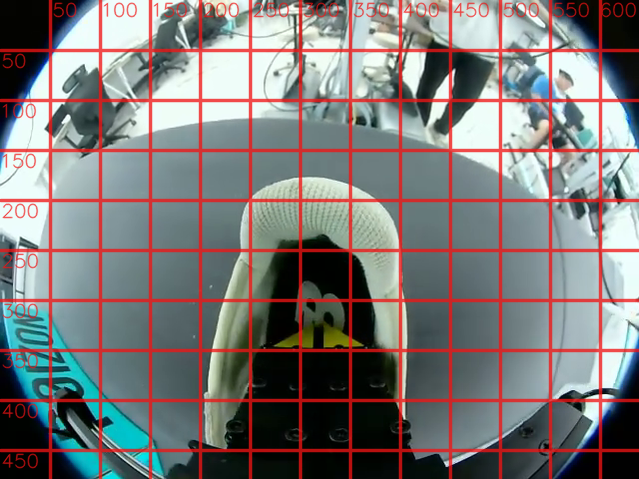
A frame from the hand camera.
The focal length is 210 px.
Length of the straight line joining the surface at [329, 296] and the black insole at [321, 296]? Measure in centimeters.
0.5

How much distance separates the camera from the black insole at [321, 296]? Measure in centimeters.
12.1

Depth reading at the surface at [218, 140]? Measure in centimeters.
19.8

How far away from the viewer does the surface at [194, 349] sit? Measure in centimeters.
13.8

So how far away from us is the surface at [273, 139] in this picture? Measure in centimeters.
19.9

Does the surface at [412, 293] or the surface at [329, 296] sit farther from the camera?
surface at [412, 293]

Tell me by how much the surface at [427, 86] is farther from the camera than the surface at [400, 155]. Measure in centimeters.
67.3

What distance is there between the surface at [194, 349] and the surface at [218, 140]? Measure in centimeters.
21.7

